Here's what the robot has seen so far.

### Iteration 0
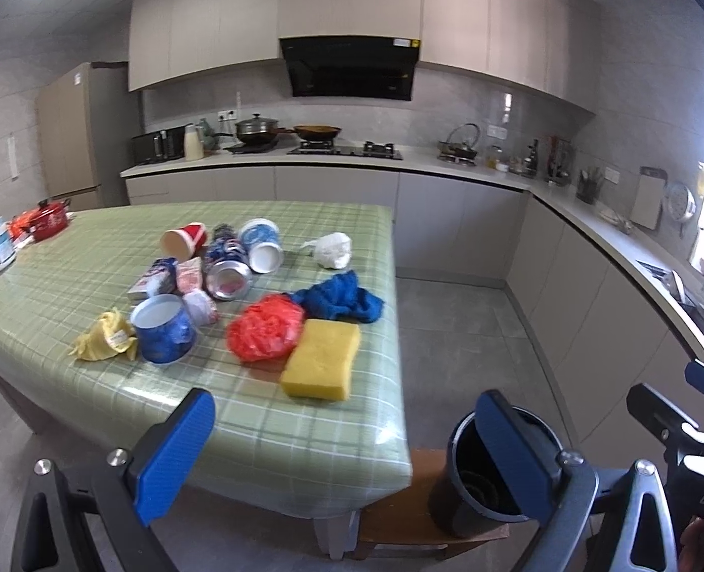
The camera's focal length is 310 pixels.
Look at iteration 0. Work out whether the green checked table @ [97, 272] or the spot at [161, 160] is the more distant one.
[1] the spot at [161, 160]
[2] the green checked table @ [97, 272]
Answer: [1] the spot at [161, 160]

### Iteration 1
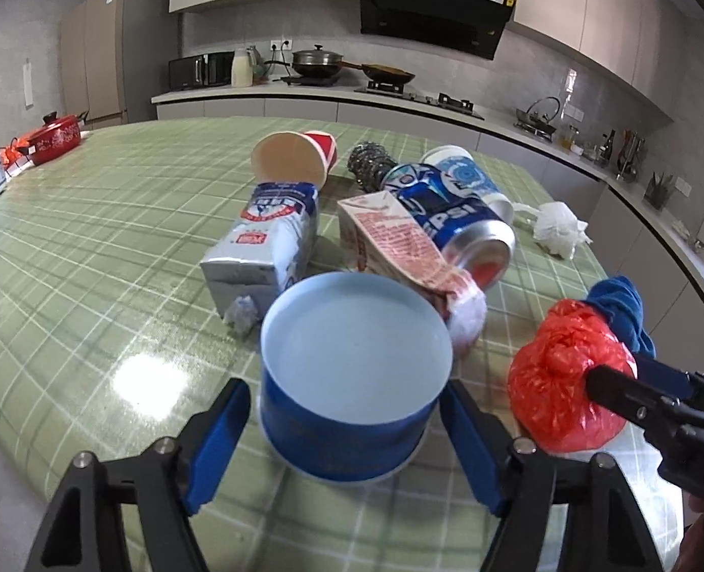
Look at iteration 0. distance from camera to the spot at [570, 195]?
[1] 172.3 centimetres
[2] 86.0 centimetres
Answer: [1] 172.3 centimetres
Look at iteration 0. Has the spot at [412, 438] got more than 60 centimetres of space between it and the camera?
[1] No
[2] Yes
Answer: [2] Yes
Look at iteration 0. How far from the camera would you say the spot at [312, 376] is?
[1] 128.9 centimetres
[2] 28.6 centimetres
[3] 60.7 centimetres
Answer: [2] 28.6 centimetres
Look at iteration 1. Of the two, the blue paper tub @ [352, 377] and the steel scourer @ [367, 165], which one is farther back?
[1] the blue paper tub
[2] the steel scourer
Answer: [2] the steel scourer
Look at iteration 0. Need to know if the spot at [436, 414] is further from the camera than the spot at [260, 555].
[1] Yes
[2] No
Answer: [1] Yes
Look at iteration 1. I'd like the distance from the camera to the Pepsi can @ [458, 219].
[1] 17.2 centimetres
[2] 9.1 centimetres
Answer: [1] 17.2 centimetres
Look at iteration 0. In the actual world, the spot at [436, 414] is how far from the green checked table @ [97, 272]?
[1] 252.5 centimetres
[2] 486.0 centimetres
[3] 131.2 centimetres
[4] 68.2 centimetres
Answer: [3] 131.2 centimetres
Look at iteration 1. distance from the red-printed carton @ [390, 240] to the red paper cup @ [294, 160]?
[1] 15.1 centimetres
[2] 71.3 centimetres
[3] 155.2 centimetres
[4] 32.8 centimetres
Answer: [1] 15.1 centimetres
